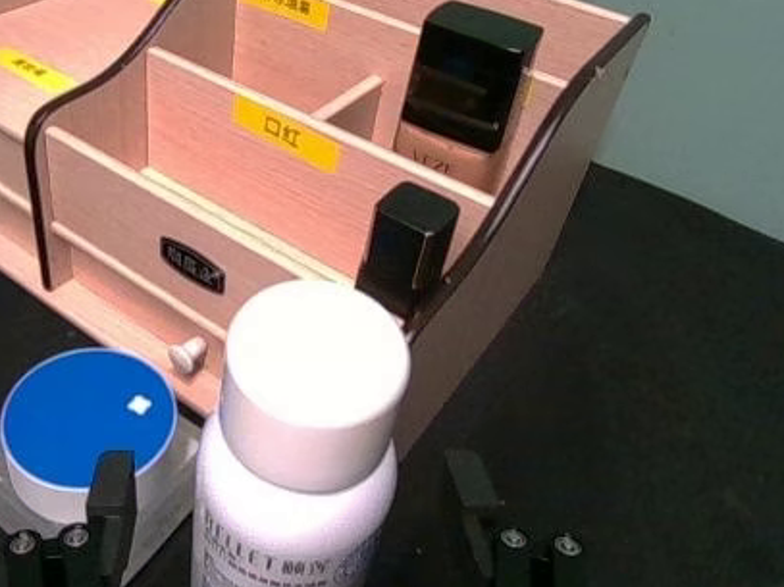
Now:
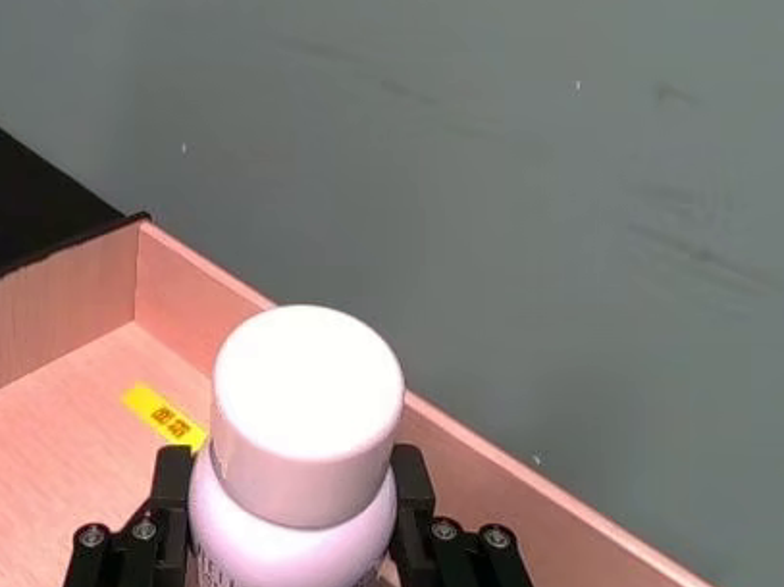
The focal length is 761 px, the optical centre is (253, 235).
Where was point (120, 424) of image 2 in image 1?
[148, 8]
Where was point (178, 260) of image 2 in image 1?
out of view
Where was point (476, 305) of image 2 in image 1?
out of view
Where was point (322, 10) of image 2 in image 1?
out of view
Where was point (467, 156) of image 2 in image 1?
out of view
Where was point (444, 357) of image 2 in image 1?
hidden
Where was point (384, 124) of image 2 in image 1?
out of view
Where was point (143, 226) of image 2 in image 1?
out of view
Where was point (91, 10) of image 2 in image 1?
out of view
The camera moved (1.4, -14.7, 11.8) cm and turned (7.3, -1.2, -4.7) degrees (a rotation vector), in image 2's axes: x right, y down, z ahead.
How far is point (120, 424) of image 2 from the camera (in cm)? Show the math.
Match in image 1: (148, 8)
Lens distortion: small
Without the rotation = (148, 8) rotated by (-7.3, 1.2, 4.7) degrees = (181, 104)
Shift in y = 104 - 424 = -320 px
Pixels from centre = 104 - 235 = -131 px
Depth = (focal length · move down - pixels from centre · move ahead) / shift = (761 · (-14.7) - (-131) · 11.8) / (-320) = (-11186.7 - (-1545.8)) / (-320) = -9640.9 / (-320) = 30.1 cm
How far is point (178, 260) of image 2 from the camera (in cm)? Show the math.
Match in image 1: out of view, so can't triangulate
Depth by eye ≈ 31.4 cm
